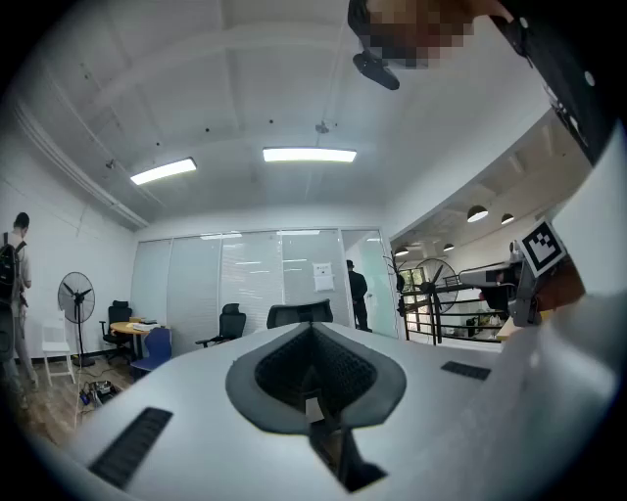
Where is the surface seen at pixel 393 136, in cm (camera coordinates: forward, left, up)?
(205.8, -143.2, 204.0)

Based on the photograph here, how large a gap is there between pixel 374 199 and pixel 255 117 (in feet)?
8.70

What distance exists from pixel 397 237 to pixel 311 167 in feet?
6.45

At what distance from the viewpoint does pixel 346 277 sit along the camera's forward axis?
2396 mm

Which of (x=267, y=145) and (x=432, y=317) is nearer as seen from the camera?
(x=432, y=317)

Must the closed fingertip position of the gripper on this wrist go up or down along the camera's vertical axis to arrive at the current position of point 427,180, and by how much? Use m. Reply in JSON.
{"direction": "up", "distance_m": 1.041}

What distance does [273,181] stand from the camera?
8.840 feet

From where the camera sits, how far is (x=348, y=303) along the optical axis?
2.28m

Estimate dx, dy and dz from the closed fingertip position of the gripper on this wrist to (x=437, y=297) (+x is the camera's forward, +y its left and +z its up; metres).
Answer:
(1.376, -1.551, -0.545)

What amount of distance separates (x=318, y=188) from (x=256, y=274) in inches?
78.40

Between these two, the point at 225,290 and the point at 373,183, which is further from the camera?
the point at 373,183

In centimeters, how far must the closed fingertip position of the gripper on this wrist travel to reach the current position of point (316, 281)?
225.2

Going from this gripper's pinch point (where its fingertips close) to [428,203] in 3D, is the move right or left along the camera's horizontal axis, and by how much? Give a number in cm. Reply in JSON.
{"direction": "right", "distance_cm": 159.1}

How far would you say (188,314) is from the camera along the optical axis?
1830 millimetres

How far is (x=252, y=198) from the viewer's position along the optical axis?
2.56m

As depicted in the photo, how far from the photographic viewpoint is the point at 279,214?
2540mm

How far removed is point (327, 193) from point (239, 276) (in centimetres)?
221.1

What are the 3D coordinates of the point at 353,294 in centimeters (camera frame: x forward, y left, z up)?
(235.4, -66.6, -72.7)

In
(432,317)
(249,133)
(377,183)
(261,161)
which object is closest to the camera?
(432,317)

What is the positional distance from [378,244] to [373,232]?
0.832 ft

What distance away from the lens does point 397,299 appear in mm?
2335

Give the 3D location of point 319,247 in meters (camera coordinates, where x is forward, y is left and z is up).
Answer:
(2.490, -0.116, 0.057)

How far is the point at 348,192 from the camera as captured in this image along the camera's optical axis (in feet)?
9.45

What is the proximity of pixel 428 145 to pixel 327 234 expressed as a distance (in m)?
2.12

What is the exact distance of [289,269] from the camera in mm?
2315

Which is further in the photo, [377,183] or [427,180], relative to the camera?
[377,183]

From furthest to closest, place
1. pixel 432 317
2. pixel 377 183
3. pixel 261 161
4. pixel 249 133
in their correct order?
pixel 377 183, pixel 261 161, pixel 249 133, pixel 432 317
